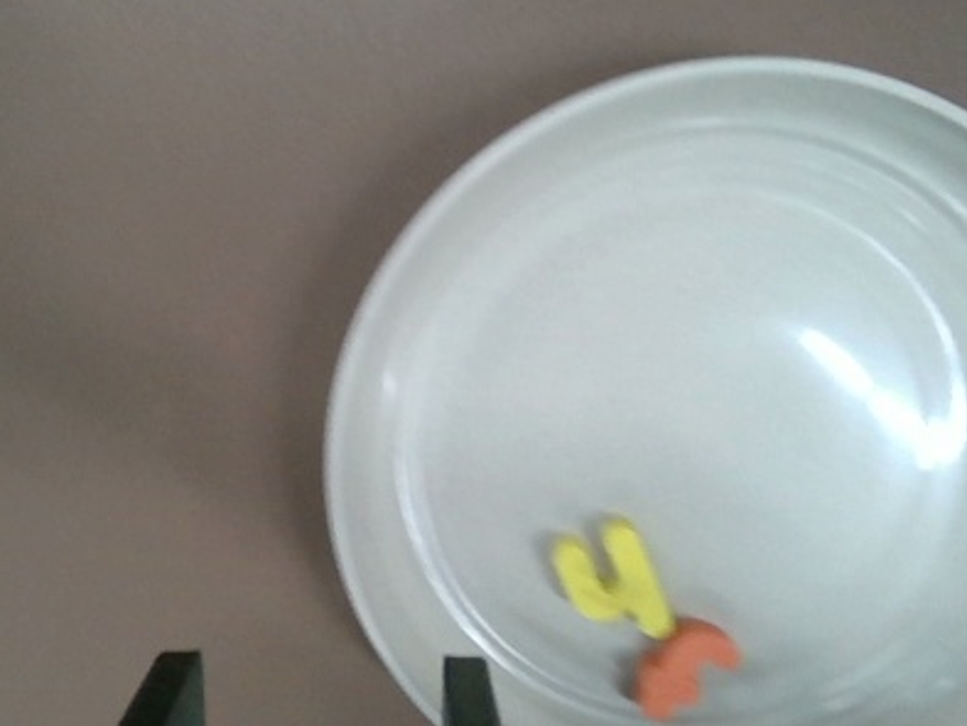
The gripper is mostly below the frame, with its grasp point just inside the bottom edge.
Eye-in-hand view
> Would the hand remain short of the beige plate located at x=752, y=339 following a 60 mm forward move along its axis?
yes
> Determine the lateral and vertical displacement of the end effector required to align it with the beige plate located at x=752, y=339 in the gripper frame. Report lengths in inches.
right: 4.2, up: 2.2
